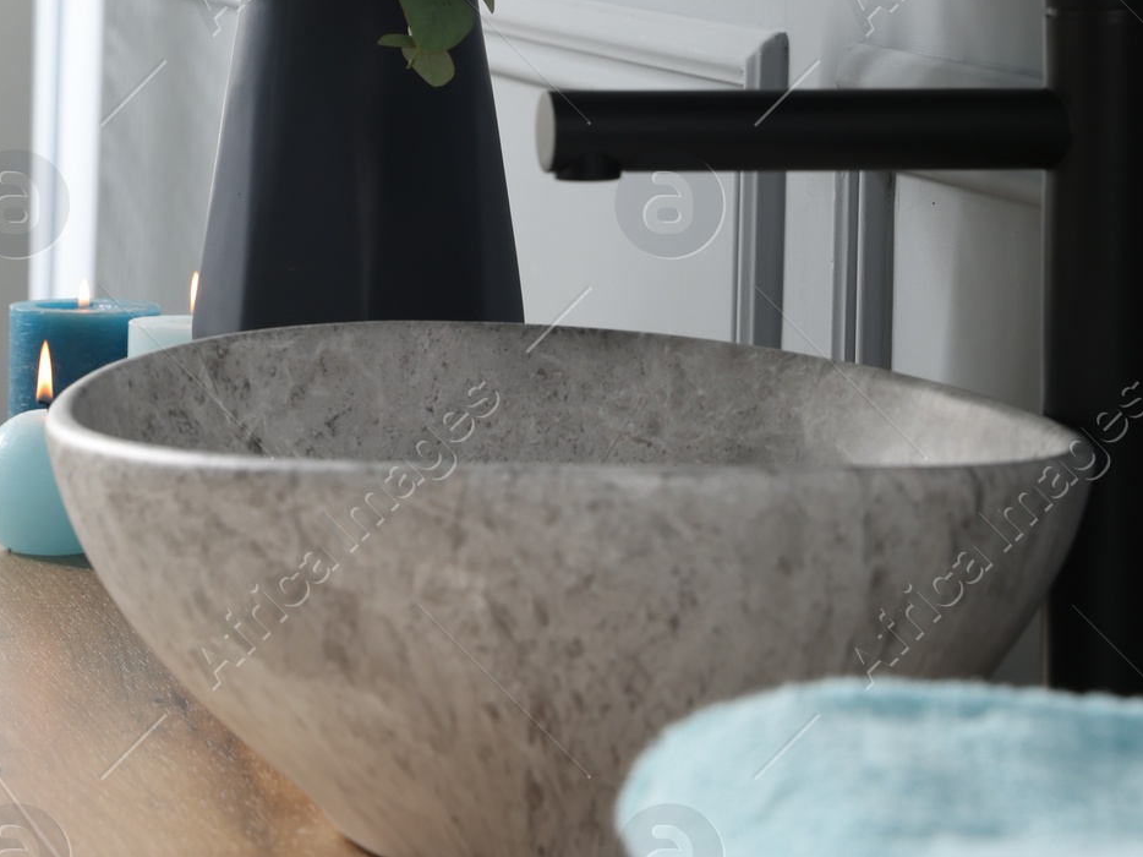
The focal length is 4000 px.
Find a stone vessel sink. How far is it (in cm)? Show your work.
Pixel: (543, 561)
Endpoints: (94, 561), (1071, 534)
Size in pixels = √((1071 − 94)² + (561 − 534)²) = 977 px
True size ≈ 35.4 cm
Depth = focal length × true size / size in pixels = 4000 × 35.4 / 977 = 144.9 cm
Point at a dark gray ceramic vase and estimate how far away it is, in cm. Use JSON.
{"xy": [349, 164], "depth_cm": 189.0}
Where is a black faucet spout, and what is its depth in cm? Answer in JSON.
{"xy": [1083, 225], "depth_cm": 158.7}
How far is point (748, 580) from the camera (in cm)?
141.1
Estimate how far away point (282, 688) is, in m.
1.46
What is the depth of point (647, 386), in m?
1.75
